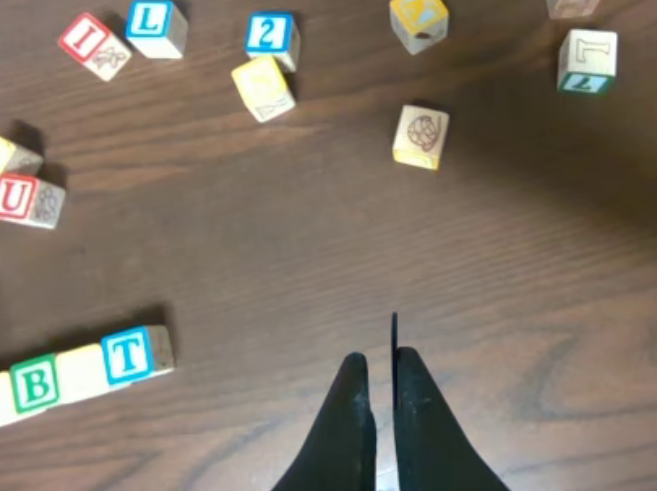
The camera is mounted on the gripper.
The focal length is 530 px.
<question>Taking depth into account, what's the distance between the yellow cube near (261, 81) and the block near (419, 17)?
A: 2.5 centimetres
B: 11.4 centimetres
C: 5.3 centimetres
D: 1.1 centimetres</question>
<answer>B</answer>
<question>Tell me how far into the scene the yellow cube near (261, 81) sits, measured from the camera.
A: 21.0 centimetres
B: 58.8 centimetres
C: 35.1 centimetres</question>
<answer>C</answer>
<question>How wide does the hand have to open to take the yellow cube near (261, 81)?
A: 2.9 centimetres
B: 5.5 centimetres</question>
<answer>A</answer>
